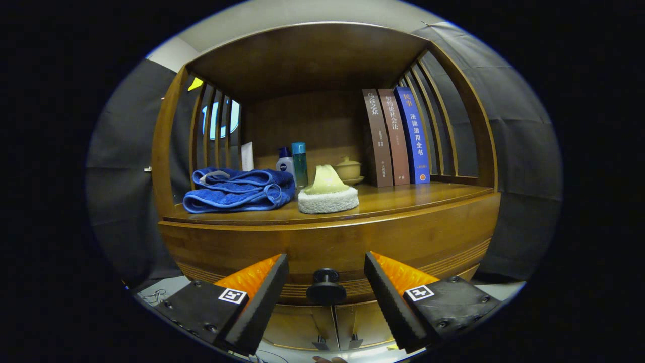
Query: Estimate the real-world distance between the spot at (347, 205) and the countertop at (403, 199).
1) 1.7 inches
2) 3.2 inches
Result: 2
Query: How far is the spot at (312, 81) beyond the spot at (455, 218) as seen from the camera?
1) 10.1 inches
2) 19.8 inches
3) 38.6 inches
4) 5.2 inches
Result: 1
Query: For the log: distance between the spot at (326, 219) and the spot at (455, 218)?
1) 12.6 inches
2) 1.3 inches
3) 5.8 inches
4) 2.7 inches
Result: 3
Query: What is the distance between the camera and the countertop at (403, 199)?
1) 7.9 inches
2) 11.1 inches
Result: 1
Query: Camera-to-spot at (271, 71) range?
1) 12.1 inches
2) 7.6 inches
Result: 1
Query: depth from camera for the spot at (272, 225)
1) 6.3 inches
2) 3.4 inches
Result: 1
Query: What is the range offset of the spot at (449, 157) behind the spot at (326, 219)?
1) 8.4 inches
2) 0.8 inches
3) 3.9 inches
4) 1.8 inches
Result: 3
